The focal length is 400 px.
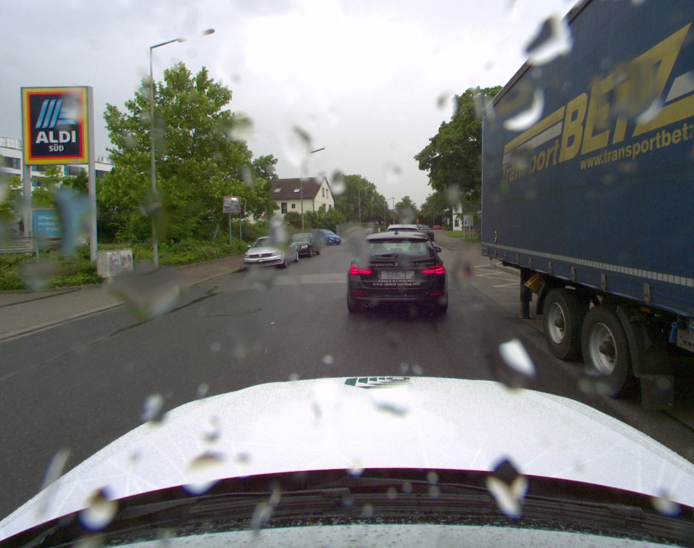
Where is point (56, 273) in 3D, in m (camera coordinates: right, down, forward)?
(-8.94, -0.11, 13.05)

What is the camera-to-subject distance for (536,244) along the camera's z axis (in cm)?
477

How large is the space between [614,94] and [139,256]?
642 inches

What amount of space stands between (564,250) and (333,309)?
11.7 feet

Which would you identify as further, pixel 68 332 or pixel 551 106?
pixel 68 332

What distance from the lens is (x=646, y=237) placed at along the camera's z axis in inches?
108

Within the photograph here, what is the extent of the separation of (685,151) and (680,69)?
21.3 inches

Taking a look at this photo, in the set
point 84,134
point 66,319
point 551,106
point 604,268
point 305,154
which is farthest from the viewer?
point 305,154

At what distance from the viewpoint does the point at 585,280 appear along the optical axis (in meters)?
3.57

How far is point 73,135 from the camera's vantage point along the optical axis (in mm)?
13030

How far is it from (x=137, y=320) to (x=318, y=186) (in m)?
59.4

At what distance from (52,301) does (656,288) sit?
1163cm

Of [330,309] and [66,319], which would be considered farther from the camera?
[66,319]

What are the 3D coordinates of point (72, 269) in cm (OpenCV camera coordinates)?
(-844, -23, 1300)

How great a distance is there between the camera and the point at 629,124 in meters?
2.84

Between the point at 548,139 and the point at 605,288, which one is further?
the point at 548,139

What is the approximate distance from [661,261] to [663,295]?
236mm

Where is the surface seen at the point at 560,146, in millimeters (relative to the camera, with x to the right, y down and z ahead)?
(2308, -1359, 4037)

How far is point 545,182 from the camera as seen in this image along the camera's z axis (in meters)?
4.46

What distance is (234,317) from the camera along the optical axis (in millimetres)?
7303

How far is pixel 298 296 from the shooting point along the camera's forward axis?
919cm

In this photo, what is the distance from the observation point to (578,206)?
373 centimetres

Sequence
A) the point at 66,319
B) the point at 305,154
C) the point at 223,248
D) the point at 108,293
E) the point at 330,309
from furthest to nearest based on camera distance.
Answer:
the point at 305,154 → the point at 223,248 → the point at 108,293 → the point at 66,319 → the point at 330,309
